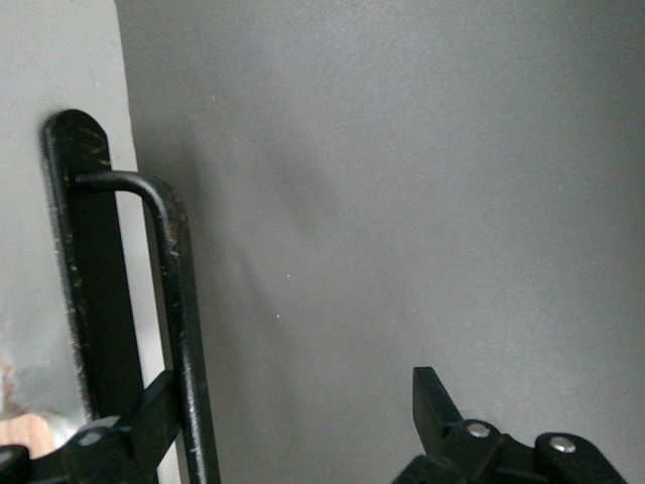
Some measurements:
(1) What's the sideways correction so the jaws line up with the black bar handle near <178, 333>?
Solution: Left 3.9 centimeters.
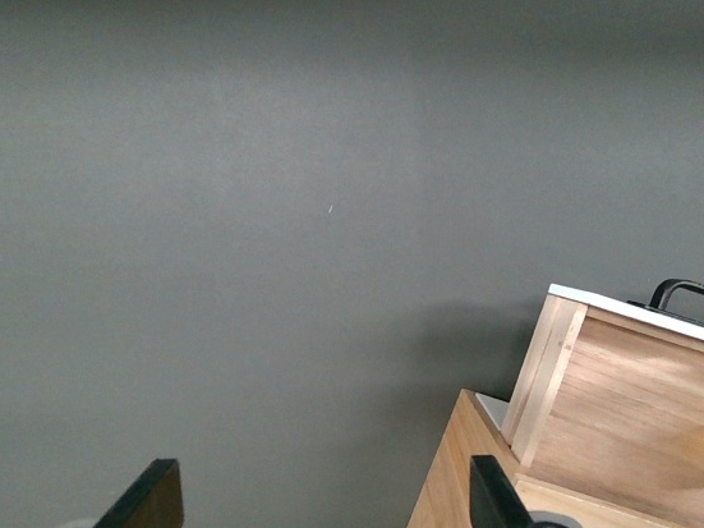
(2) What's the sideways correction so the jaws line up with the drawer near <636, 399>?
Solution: Right 26.4 centimeters.
